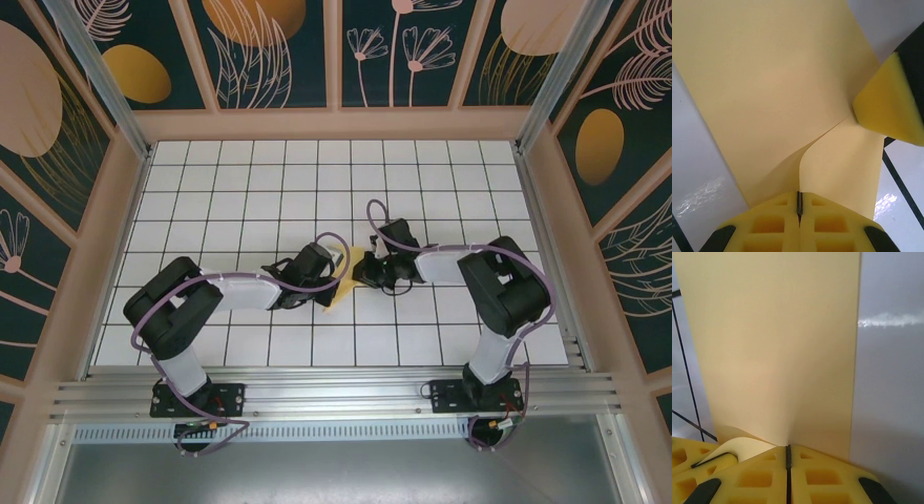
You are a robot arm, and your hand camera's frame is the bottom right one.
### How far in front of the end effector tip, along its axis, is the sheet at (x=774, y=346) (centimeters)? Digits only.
1.2

